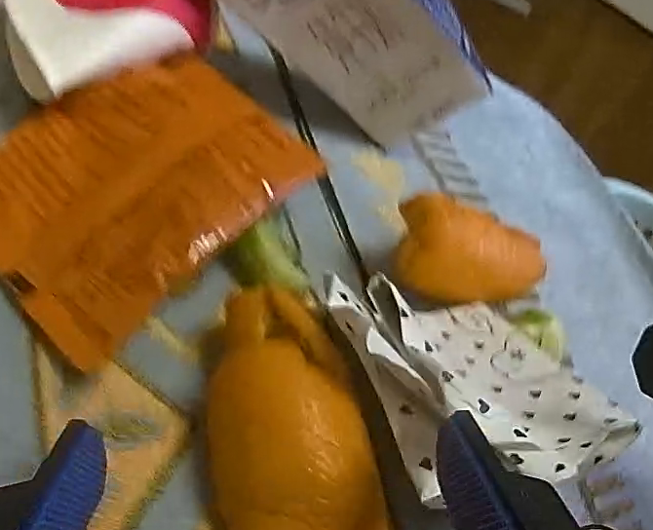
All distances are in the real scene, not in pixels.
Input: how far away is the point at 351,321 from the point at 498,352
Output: 4.1 centimetres
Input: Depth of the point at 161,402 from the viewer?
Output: 15.4 centimetres
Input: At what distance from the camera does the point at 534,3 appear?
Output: 44.8 centimetres
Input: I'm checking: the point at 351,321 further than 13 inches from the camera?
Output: no
